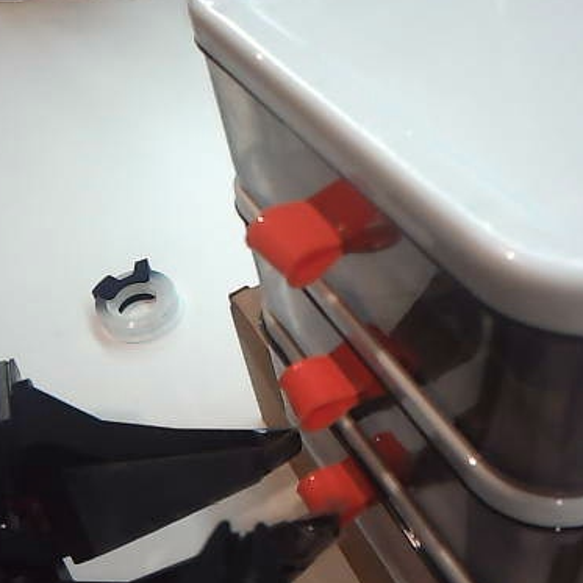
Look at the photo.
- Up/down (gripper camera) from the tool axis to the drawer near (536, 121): up
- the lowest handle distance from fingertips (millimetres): 106
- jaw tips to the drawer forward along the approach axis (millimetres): 40
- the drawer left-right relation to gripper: right
